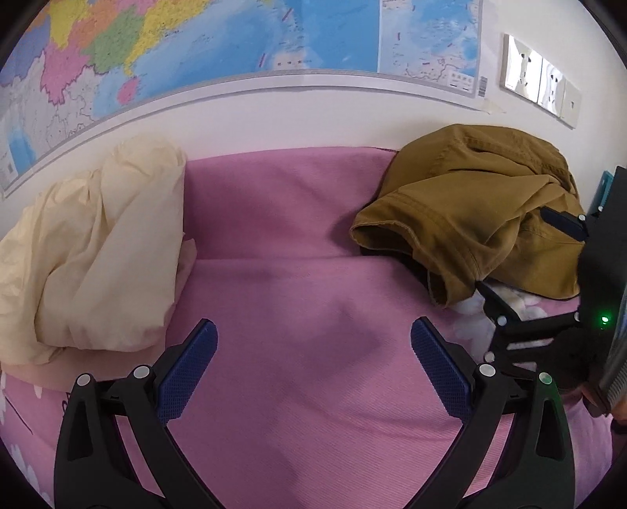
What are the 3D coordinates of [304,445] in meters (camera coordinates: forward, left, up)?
(0.115, 0.007, -0.119)

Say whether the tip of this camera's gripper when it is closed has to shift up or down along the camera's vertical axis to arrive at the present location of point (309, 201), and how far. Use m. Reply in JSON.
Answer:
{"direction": "up", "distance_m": 0.088}

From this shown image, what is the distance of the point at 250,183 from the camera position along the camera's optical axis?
0.754 ft

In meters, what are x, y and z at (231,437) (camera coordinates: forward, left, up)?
(0.115, 0.055, -0.119)

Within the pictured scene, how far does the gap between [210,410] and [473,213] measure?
25.4 cm

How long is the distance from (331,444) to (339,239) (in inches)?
7.98

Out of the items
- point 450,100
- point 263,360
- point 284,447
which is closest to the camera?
point 284,447

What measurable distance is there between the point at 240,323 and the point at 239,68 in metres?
0.22

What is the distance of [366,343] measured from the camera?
0.17 m

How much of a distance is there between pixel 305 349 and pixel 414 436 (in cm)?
10.0

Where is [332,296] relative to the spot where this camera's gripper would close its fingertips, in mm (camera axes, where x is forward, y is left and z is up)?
(65, -14, 0)

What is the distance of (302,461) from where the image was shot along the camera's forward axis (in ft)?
0.35

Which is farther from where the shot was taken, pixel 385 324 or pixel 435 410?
pixel 385 324

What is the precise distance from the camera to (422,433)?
114 millimetres

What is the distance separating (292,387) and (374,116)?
0.820 ft

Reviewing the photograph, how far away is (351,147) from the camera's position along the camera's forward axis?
9.13 inches

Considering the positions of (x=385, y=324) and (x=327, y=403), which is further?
(x=385, y=324)

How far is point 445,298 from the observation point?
17.6 cm

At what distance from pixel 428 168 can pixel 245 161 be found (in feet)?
0.60

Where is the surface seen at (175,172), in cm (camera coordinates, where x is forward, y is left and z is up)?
(20.0, 13.8, 7.9)

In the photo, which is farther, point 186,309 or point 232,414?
point 186,309

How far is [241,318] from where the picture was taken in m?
0.18

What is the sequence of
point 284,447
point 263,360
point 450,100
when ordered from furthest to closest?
point 450,100 > point 263,360 > point 284,447

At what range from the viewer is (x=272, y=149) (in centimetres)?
22.3

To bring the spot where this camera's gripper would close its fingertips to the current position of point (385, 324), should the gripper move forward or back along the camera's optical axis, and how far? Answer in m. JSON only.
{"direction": "forward", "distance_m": 0.045}

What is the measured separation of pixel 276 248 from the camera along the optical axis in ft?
0.86

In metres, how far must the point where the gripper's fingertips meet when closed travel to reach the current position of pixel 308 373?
0.05
